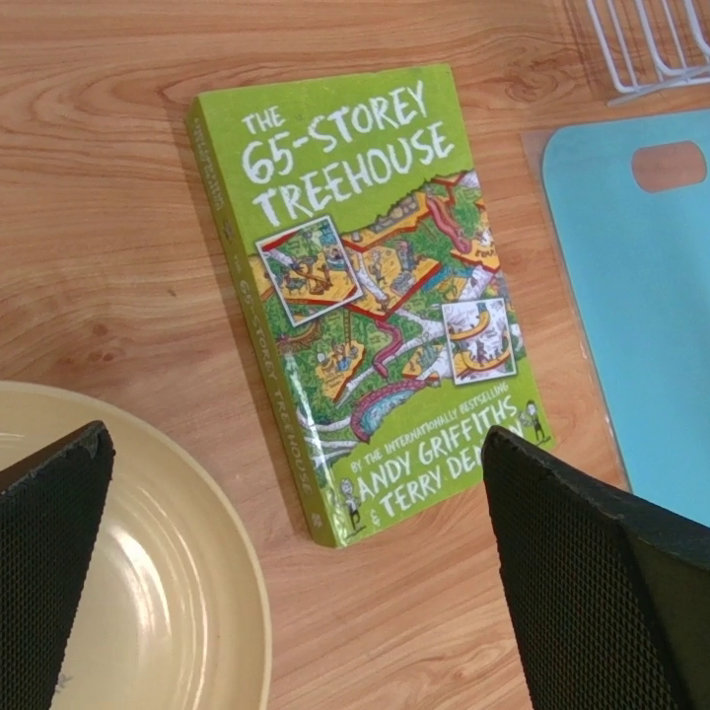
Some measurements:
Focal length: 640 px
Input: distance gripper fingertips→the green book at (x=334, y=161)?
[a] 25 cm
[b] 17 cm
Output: b
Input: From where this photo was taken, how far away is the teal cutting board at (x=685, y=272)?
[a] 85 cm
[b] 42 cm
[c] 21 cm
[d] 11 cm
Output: b
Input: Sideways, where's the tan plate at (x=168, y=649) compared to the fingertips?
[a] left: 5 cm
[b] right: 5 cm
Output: a
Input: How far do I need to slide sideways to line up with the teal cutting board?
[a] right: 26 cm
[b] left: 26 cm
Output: a
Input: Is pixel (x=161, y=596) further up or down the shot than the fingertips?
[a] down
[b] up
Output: a
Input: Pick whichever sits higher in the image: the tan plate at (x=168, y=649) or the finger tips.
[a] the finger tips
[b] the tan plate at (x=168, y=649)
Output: a
